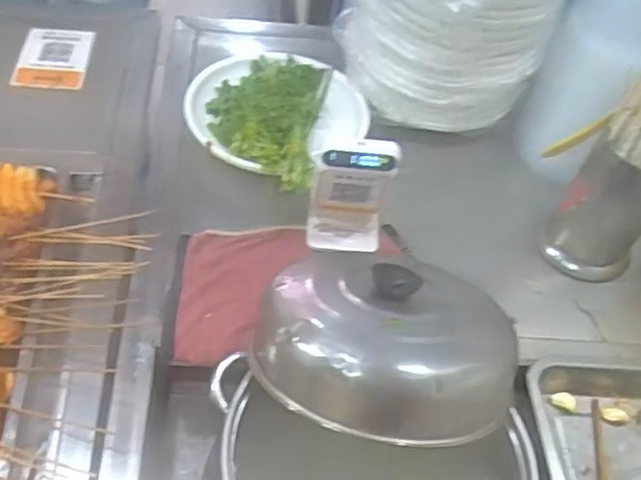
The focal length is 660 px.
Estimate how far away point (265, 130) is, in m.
0.875
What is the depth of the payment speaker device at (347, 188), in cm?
76.2
